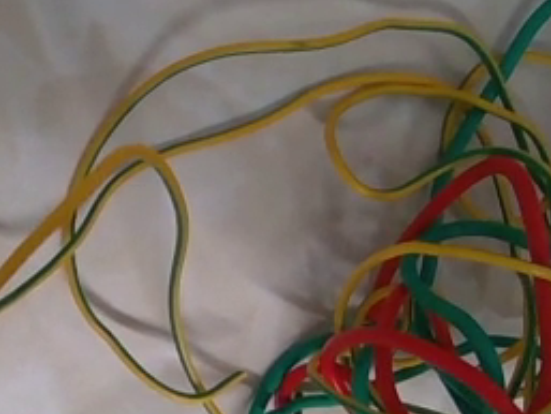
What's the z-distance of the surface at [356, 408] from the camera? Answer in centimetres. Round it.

Around 16 cm

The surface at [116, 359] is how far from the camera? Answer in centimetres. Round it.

Around 16 cm

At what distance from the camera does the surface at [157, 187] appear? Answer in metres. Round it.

Around 0.15 m

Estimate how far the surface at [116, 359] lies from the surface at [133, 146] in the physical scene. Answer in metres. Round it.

Around 0.04 m

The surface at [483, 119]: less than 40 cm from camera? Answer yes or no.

Yes

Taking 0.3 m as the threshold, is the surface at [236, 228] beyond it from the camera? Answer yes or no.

No

